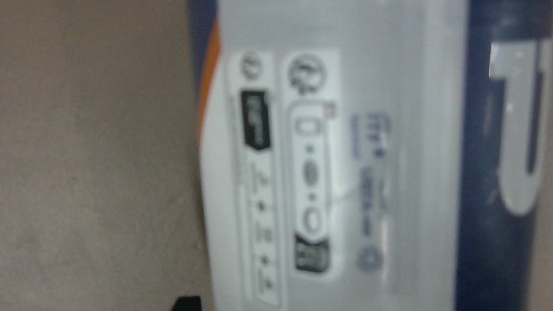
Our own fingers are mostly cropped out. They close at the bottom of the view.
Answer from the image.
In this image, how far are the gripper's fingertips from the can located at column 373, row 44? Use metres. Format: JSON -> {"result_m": 0.120}
